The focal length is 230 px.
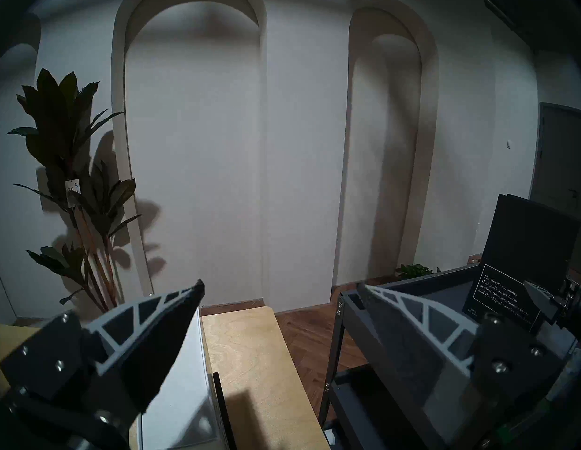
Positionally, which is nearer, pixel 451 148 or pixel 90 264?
pixel 90 264

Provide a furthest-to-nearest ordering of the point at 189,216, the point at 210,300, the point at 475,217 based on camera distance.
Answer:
the point at 475,217 > the point at 210,300 > the point at 189,216

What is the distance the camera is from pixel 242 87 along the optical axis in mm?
1288

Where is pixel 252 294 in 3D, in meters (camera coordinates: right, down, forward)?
(-0.301, 0.542, 1.759)

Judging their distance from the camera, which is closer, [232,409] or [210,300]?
[232,409]

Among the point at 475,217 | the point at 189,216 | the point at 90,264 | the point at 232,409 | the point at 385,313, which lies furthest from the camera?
the point at 475,217

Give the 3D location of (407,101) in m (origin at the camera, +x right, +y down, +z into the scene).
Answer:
(0.916, -0.960, 1.653)

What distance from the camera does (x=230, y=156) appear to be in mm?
1397

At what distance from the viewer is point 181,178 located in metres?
1.347

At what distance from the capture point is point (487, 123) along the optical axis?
1741 mm

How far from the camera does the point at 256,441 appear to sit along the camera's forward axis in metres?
0.285

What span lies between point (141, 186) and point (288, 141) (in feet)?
3.039

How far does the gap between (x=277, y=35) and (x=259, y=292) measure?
5.566 ft

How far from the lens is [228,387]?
14.56 inches

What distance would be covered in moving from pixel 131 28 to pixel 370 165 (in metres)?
1.808

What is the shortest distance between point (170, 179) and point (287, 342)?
1242 millimetres

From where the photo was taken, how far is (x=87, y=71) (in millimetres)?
849

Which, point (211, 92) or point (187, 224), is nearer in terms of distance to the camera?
point (211, 92)

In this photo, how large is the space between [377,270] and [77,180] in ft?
7.364

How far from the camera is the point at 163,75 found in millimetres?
1134

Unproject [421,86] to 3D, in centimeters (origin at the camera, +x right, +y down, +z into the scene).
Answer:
(104.2, -109.8, 163.4)

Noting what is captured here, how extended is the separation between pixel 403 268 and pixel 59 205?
89.54 inches

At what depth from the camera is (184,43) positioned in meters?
1.110
